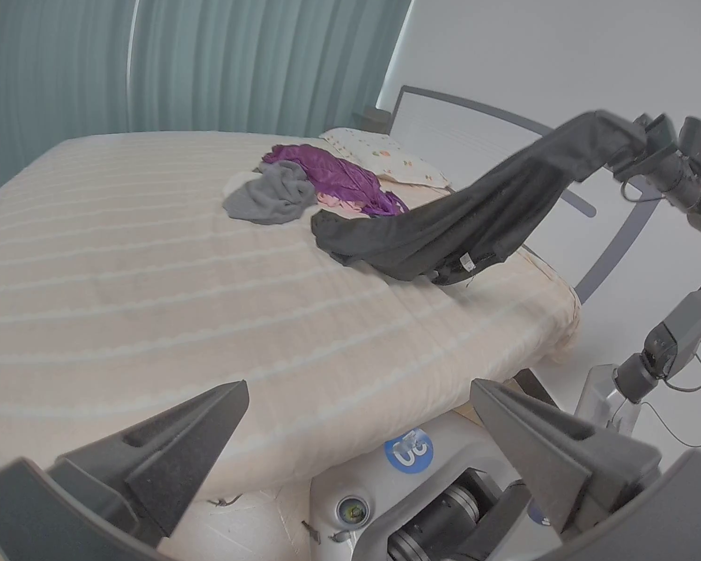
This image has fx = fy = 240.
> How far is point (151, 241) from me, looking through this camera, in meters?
0.386 meters
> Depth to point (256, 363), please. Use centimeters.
29.4 centimeters
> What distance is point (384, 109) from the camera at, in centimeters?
148.9 centimeters
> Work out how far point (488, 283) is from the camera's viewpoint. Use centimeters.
56.5 centimeters
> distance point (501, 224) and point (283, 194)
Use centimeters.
44.2 centimeters
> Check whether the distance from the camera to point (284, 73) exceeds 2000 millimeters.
no
